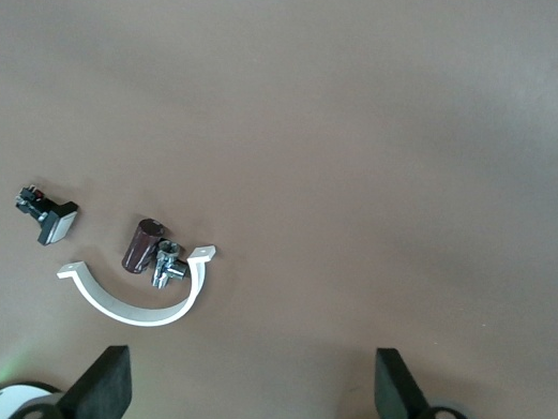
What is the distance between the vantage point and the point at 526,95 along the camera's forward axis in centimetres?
37.0

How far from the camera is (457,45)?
1.183 ft

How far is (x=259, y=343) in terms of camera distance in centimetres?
53.1

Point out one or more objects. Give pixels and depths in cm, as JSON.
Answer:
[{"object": "small metal fitting", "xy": [169, 266], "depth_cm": 47.5}]

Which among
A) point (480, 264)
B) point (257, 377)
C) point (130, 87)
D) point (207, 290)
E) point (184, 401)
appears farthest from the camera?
point (184, 401)

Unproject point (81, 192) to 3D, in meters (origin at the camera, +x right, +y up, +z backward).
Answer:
(-0.223, 0.019, -0.468)

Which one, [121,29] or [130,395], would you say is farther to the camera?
[121,29]

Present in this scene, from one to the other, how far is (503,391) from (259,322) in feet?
1.05

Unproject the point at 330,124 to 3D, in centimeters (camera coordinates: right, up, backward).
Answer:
(5.0, 8.2, -40.3)

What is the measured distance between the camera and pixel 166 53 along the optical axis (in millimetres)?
393

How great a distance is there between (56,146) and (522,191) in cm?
48.6

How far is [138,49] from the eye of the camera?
1.296ft

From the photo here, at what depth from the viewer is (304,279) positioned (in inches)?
18.94

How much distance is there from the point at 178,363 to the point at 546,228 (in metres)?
0.48

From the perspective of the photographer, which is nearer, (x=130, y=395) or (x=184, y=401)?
(x=130, y=395)

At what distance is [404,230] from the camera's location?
1.444 feet

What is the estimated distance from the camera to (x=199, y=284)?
486 millimetres

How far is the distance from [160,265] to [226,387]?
217 millimetres
